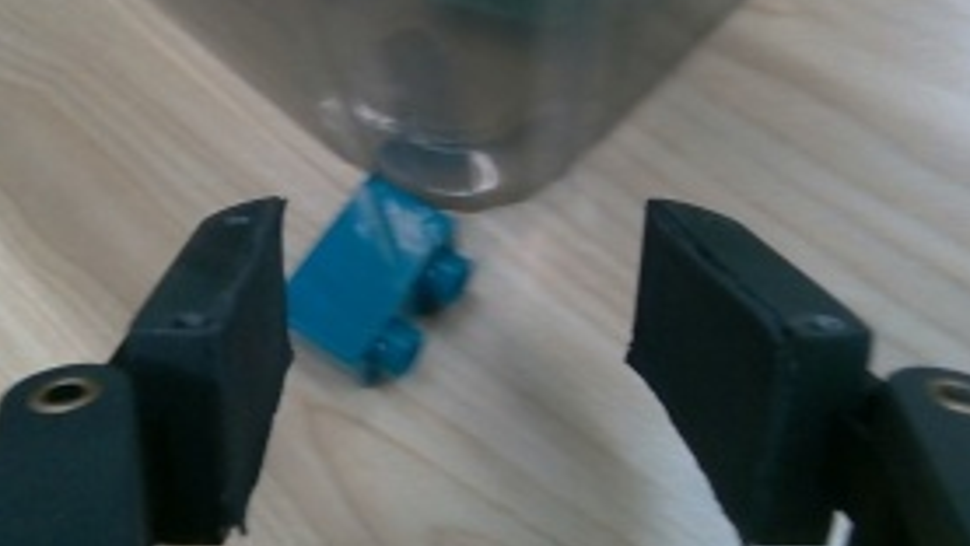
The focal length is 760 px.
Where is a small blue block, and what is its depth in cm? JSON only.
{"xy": [376, 288], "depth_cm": 13.0}
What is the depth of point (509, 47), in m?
0.168
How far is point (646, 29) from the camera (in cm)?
16.6
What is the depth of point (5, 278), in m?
0.159
